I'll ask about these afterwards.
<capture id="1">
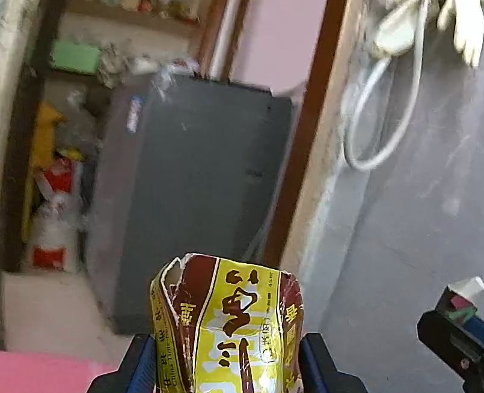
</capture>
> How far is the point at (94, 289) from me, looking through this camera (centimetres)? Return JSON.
{"result_cm": 129.3}
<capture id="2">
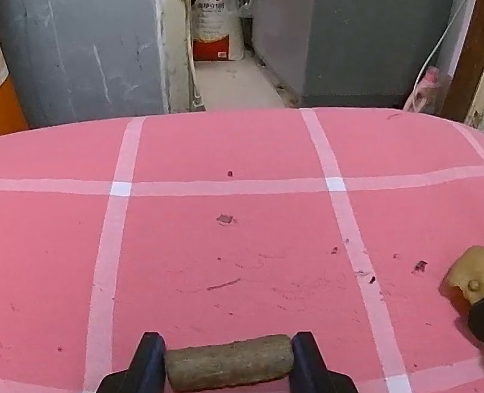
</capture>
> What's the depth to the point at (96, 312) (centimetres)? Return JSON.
{"result_cm": 12.5}
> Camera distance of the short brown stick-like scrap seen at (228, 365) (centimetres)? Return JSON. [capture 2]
{"result_cm": 10.4}
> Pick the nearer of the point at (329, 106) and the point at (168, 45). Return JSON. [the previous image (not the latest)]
{"result": "point at (329, 106)"}
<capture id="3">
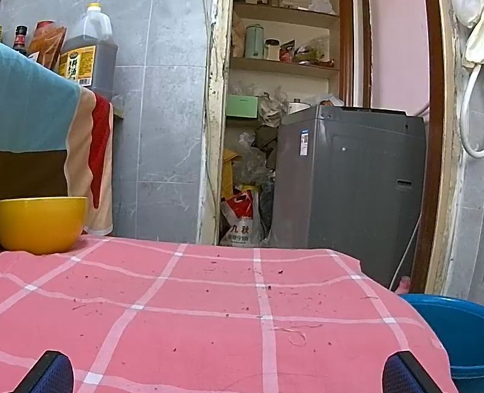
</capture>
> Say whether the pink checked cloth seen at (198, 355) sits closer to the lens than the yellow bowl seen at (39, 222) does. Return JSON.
{"result": true}
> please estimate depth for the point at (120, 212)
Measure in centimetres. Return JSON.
{"result_cm": 89.8}
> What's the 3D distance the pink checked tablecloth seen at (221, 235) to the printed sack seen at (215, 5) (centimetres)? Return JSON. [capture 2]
{"result_cm": 138.4}
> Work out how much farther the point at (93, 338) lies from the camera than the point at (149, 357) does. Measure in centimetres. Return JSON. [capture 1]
{"result_cm": 95.8}
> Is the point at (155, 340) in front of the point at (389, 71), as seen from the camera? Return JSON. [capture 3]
{"result": true}
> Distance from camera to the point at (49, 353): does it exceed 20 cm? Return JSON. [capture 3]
{"result": false}
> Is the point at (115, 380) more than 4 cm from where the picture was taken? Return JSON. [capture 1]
{"result": true}
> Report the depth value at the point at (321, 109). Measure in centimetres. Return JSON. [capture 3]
{"result_cm": 129.1}
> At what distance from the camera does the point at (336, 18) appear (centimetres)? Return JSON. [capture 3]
{"result_cm": 213.9}
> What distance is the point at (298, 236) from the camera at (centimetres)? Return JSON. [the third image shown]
{"result_cm": 143.4}
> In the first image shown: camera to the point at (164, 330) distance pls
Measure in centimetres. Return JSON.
{"result_cm": 10.6}
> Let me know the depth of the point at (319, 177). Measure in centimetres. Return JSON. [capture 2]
{"result_cm": 18.5}
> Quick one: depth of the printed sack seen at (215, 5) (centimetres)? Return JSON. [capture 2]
{"result_cm": 130.5}
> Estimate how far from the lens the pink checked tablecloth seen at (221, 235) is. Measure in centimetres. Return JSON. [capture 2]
{"result_cm": 15.7}
